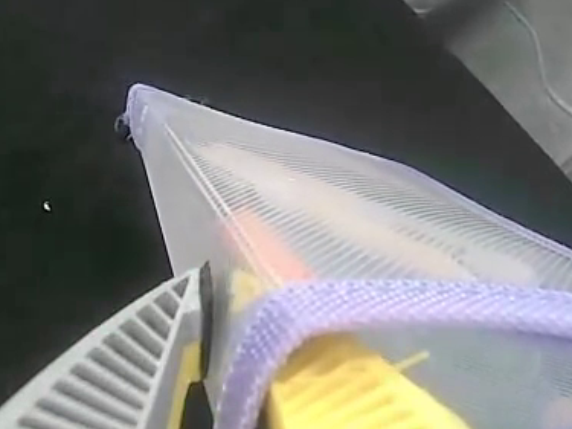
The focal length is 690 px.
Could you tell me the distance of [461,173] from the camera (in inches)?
15.94

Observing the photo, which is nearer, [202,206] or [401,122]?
[202,206]

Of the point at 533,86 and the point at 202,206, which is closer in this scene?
the point at 202,206

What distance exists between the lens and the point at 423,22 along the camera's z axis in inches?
16.55

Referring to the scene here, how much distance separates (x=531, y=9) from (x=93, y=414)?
1.955 ft

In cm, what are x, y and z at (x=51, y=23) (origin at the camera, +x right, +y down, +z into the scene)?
(-11.6, -9.4, 33.8)

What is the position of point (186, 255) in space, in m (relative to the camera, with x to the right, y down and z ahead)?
(-0.024, 0.010, 0.167)

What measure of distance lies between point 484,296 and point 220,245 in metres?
0.06

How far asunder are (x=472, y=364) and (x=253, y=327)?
0.06 meters

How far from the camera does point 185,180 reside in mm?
182

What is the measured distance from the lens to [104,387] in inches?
3.84

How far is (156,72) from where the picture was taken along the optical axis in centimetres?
35.2

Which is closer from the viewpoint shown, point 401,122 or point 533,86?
point 401,122

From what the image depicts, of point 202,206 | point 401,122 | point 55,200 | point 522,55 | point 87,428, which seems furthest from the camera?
point 522,55

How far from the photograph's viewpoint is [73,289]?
0.31m

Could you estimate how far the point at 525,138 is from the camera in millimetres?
428

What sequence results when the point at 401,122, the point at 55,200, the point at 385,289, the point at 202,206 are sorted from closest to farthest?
the point at 385,289
the point at 202,206
the point at 55,200
the point at 401,122

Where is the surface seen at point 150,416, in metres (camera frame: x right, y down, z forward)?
(-0.018, 0.027, 0.095)

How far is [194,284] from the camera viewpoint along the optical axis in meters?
0.13

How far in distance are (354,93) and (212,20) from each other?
89 millimetres

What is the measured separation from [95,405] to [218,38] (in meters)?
0.30

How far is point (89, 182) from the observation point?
0.33 metres

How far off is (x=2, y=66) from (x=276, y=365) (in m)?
0.28
